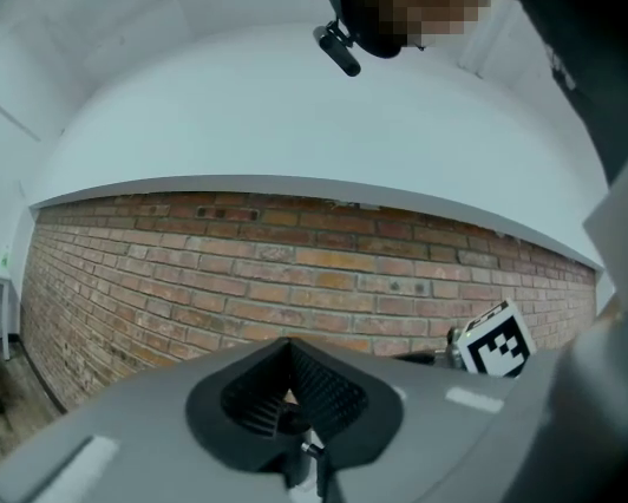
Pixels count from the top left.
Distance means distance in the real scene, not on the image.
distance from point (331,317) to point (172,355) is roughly 20 inches
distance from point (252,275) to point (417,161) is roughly 23 inches
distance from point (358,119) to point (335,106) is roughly 4 inches
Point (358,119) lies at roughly 19 inches from the camera.
